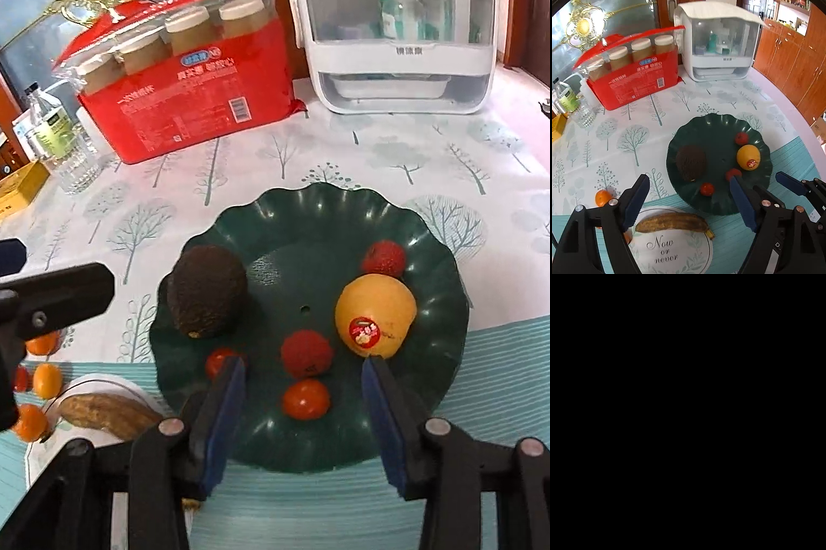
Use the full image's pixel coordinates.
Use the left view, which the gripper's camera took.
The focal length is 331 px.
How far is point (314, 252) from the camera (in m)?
0.281
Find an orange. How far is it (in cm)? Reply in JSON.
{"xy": [375, 314], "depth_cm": 19.3}
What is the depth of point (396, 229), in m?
0.267
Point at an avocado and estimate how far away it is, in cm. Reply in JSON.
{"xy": [207, 299], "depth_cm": 22.4}
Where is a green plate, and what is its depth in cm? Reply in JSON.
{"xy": [442, 252], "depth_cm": 23.9}
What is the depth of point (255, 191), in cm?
35.3
